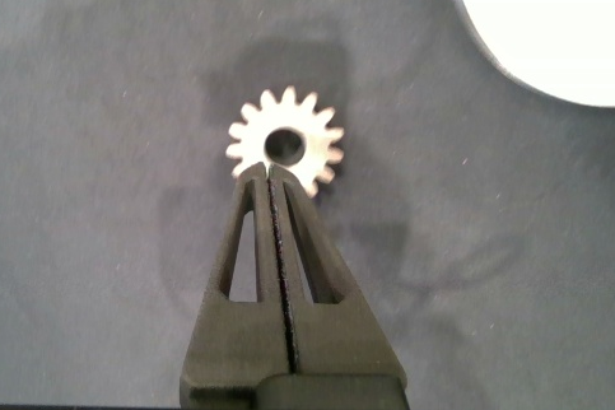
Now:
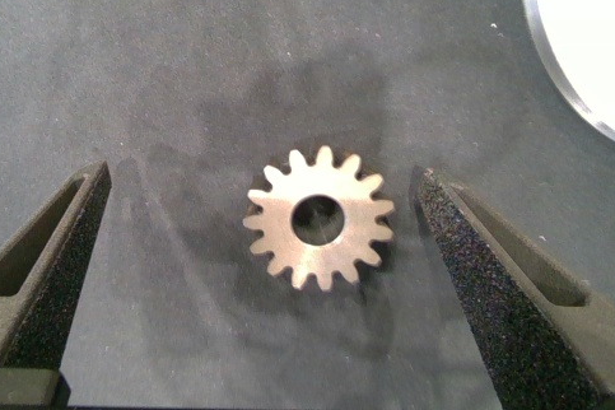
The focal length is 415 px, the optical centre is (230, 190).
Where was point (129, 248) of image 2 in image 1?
[133, 177]
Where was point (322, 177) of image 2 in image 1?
[287, 112]
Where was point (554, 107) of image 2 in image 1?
[463, 43]
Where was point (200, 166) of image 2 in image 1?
[188, 104]
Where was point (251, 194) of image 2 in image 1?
[232, 128]
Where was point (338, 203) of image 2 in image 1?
[300, 132]
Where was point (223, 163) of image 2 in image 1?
[206, 101]
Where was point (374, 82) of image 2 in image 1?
[323, 28]
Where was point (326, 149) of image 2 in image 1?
[290, 90]
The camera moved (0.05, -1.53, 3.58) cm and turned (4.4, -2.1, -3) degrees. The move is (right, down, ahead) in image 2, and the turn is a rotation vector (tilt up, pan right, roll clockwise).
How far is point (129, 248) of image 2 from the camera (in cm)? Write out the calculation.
Same point in image 1: (133, 177)
Lens distortion: small
With the camera's turn undone = (133, 177) rotated by (-4.4, 2.1, 3) degrees = (149, 204)
Parallax in y = 204 - 248 = -44 px
Pixels from centre = 204 - 190 = 14 px
Depth = (focal length * move down - pixels from centre * move ahead) / parallax = (415 * (-1.53) - 14 * 3.58) / (-44) = (-634.95 - 50.12) / (-44) = -685.07 / (-44) = 15.6 cm
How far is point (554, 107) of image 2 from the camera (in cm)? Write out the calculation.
Same point in image 1: (463, 43)
Lens distortion: small
With the camera's turn undone = (463, 43) rotated by (-4.4, 2.1, 3) degrees = (484, 88)
Parallax in x = 484 - 554 = -70 px
Pixels from centre = 484 - 230 = 254 px
Depth = (focal length * move right - pixels from centre * move ahead) / parallax = (415 * 0.05 - 254 * 3.58) / (-70) = (20.75 - 909.32) / (-70) = -888.57 / (-70) = 12.7 cm
